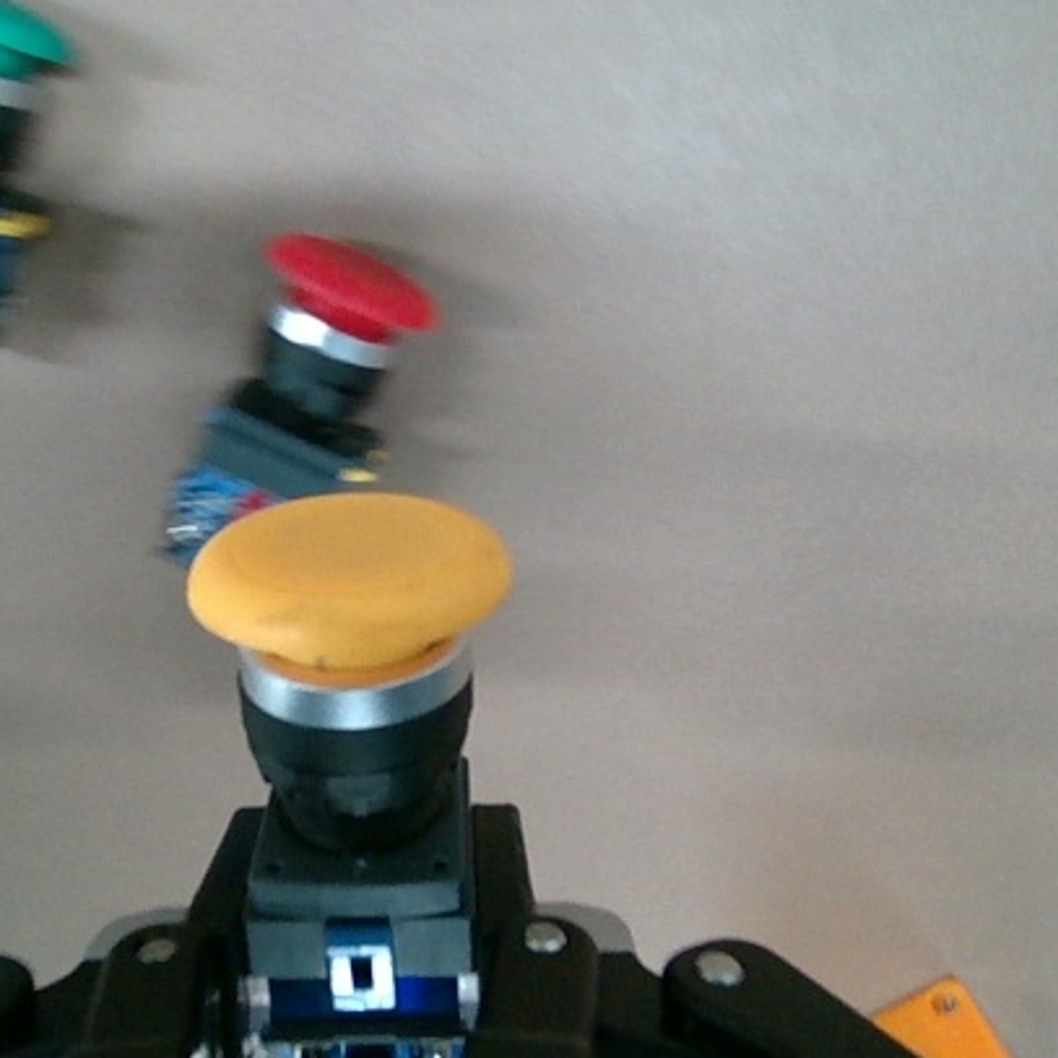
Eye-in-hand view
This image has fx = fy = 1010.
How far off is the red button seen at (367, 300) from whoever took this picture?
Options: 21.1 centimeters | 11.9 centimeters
21.1 centimeters
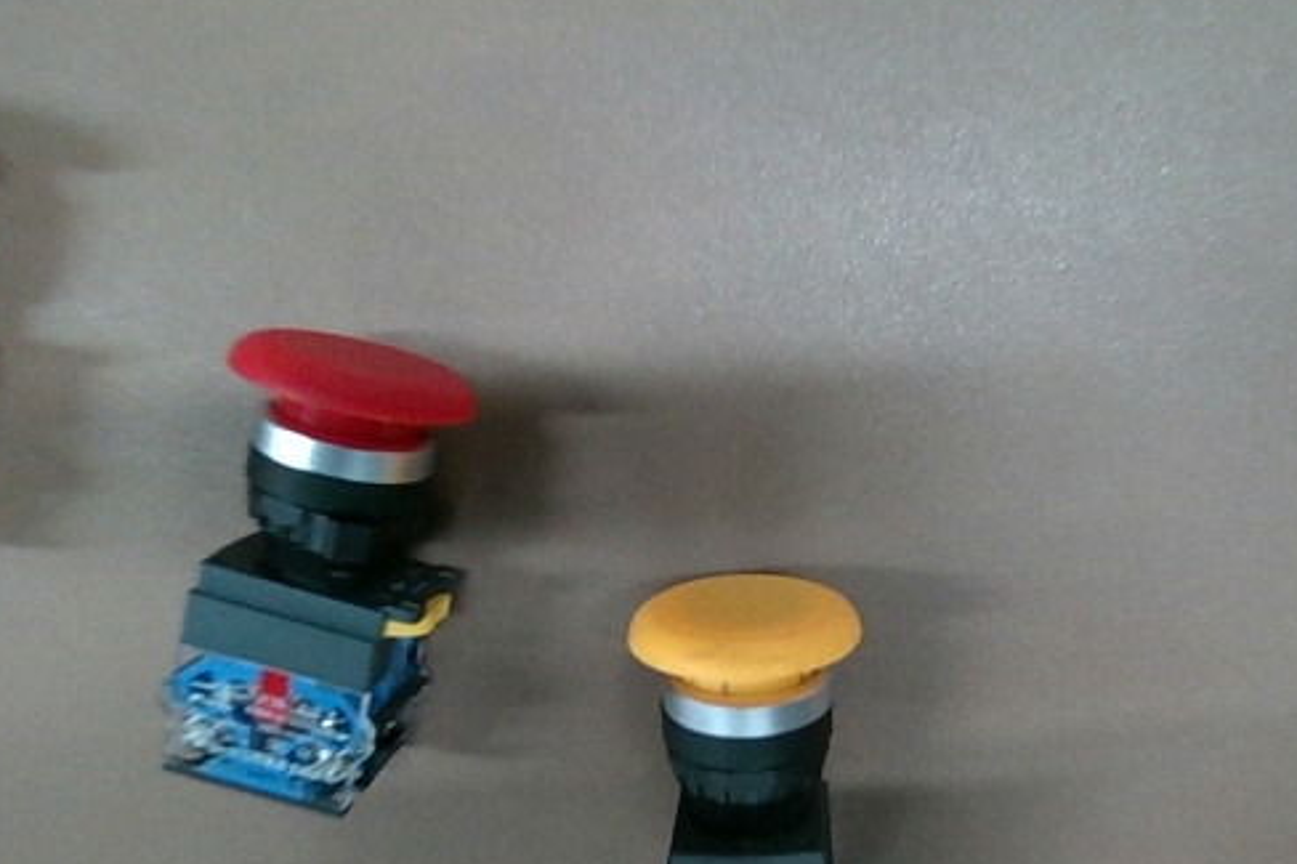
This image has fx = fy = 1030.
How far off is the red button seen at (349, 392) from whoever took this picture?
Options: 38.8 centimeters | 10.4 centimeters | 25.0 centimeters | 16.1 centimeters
16.1 centimeters
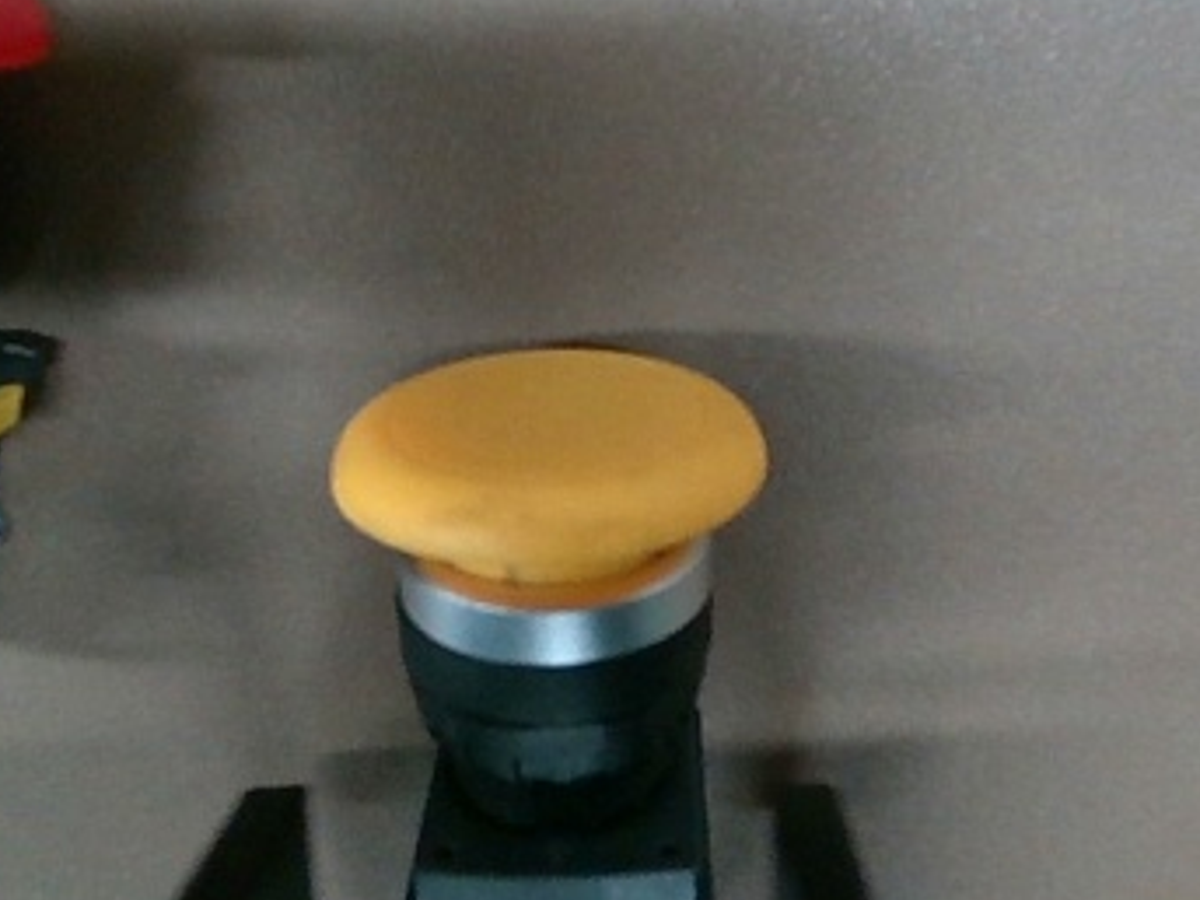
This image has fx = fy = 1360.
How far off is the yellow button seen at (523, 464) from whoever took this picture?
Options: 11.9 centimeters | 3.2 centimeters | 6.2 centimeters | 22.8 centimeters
11.9 centimeters
